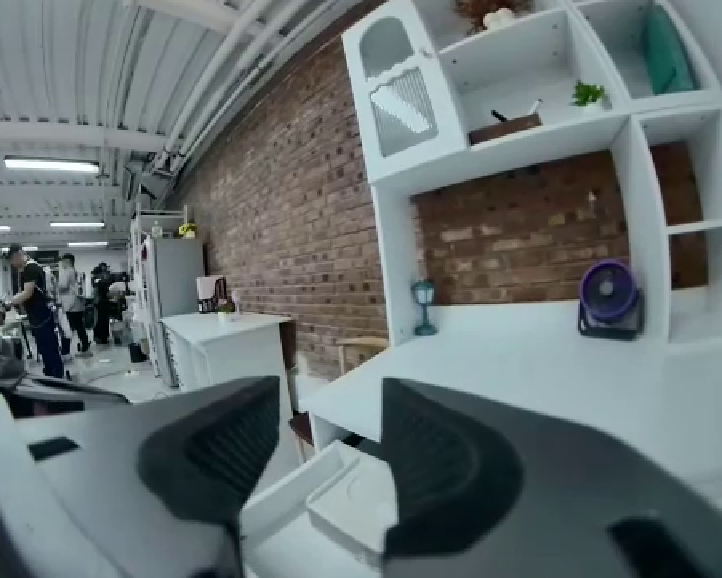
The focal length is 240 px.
Roughly how much farther back than point <352, 266> is point <256, 98>?

That's about 0.28m.

What is the true 3D distance from point <287, 63> to point <266, 346>?

They're about 1.93m apart.

Range to point <173, 256>?

Somewhere near 1.90m.

Of point <391, 356> and point <287, 63>, which is a longer way from the camera?

My answer is point <287, 63>.

Camera-to-point <266, 346> range?

Maybe 1.34m.

What depth does the camera see point <300, 362> at?

The depth is 1.52m.

